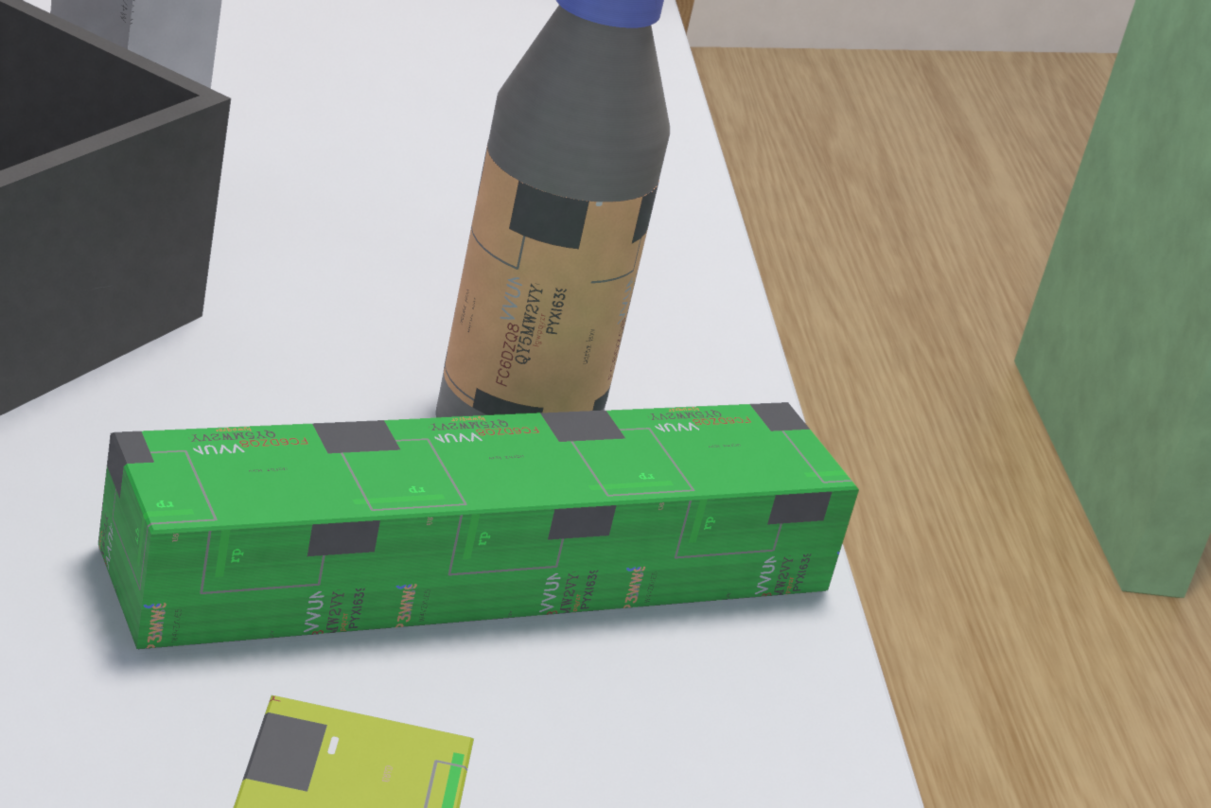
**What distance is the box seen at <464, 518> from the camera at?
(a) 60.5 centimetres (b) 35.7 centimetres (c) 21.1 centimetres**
(a)

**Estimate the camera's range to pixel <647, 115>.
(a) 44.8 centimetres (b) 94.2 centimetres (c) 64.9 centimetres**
(c)

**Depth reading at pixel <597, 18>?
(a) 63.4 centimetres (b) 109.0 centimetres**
(a)

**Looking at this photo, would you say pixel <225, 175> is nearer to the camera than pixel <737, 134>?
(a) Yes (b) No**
(a)

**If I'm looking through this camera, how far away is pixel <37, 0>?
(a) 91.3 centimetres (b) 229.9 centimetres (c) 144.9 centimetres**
(a)

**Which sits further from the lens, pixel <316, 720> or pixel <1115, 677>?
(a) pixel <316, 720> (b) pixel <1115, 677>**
(b)

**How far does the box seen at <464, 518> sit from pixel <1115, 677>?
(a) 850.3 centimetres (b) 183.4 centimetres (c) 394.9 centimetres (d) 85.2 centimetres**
(b)

